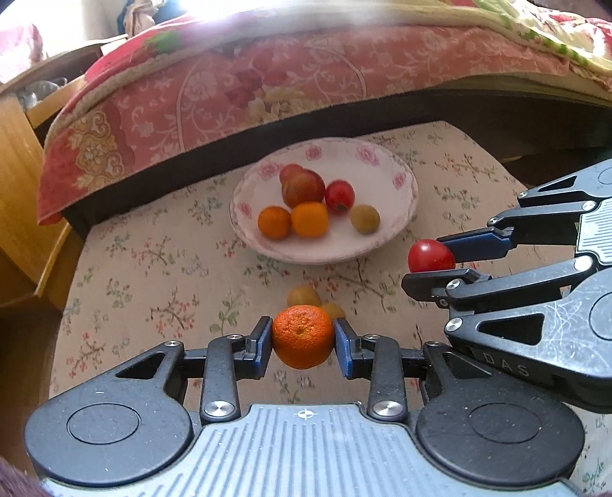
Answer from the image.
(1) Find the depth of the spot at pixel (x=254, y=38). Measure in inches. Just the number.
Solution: 10.8
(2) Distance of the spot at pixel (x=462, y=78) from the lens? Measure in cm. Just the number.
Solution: 33.1
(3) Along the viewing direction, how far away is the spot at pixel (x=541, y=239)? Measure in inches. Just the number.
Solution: 4.3
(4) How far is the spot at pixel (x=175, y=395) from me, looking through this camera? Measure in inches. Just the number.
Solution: 3.0
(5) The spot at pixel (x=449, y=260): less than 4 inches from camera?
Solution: no
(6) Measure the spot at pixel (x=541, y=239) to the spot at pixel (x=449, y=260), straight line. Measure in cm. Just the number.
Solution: 5.8
